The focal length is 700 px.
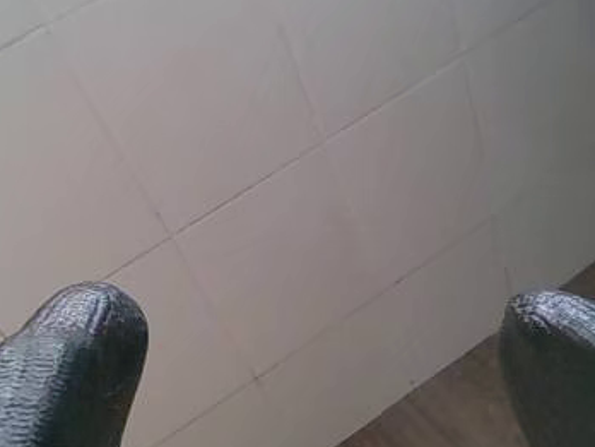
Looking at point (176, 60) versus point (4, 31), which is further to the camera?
point (176, 60)

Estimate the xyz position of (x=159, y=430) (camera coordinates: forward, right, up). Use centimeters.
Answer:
(83.7, -16.7, -25.1)

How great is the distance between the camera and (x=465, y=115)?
84.9 centimetres

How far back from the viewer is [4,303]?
0.687 m

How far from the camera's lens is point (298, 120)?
2.435ft

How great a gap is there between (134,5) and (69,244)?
0.240m

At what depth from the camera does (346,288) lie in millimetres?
879

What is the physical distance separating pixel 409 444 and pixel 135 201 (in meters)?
0.525

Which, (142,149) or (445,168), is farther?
(445,168)

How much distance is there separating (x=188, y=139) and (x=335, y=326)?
1.090 ft

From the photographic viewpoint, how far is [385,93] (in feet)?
2.563

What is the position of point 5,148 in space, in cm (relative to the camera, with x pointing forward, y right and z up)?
(61.8, -26.1, 6.7)

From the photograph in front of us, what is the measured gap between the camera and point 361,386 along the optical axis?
3.184 feet

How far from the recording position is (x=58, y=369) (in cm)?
7.1

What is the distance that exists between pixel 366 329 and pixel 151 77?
1.478 ft

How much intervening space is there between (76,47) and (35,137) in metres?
0.090

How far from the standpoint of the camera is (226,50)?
672mm

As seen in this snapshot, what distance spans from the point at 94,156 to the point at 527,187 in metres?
0.579

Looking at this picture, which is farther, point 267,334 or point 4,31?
point 267,334

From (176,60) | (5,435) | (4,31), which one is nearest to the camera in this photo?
(5,435)

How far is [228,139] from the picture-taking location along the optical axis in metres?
0.717

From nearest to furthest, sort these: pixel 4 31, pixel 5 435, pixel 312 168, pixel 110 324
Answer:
pixel 5 435
pixel 110 324
pixel 4 31
pixel 312 168

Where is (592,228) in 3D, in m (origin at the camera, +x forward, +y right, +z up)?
(1.057, 0.440, -0.008)
